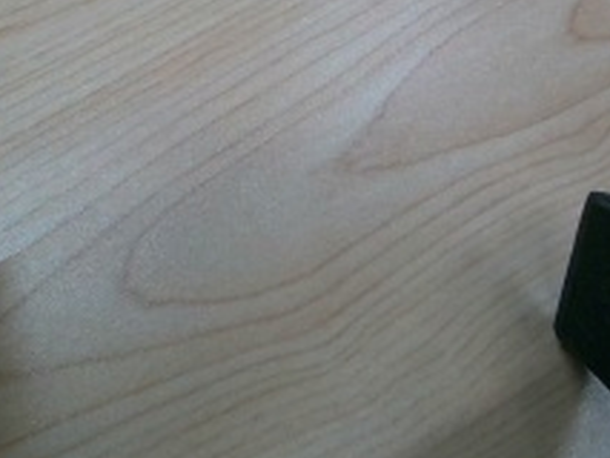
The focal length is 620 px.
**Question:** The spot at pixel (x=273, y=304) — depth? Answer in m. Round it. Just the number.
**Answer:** 0.10

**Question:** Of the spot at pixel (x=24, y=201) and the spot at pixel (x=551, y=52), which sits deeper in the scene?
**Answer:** spot at pixel (x=551, y=52)

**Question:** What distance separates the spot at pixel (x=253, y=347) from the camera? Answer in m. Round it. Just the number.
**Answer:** 0.10

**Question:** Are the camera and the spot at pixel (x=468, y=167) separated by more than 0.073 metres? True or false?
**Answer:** true

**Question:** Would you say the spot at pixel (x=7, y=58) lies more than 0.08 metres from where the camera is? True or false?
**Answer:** true

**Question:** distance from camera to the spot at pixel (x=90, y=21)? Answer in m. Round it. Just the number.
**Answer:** 0.12

